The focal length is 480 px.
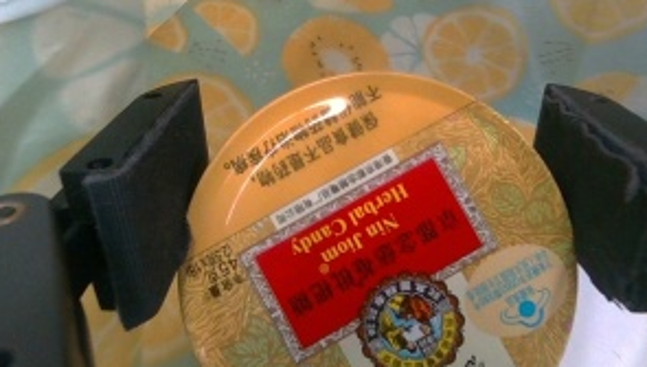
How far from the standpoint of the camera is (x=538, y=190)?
78 millimetres

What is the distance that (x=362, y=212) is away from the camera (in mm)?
79

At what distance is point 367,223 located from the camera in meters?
0.079

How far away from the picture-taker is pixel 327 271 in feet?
0.258

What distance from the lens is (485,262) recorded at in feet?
0.253

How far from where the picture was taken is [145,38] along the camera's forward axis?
0.208 m

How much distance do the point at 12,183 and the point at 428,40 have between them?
185 mm

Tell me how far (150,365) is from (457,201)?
135mm

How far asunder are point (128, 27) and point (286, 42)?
0.228 feet

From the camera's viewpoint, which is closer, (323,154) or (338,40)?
(323,154)

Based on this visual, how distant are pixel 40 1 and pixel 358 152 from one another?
0.641ft

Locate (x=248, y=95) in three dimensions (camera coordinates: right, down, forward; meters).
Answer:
(-0.032, -0.038, 0.205)

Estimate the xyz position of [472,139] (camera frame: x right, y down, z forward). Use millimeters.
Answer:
(25, -7, 78)

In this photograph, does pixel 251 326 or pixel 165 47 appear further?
pixel 165 47

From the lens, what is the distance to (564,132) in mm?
87

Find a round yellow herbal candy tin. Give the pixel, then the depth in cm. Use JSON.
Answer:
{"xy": [371, 258], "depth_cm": 7.9}

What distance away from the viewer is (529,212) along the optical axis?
0.254 ft

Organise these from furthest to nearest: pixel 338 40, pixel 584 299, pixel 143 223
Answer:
pixel 338 40 > pixel 584 299 > pixel 143 223
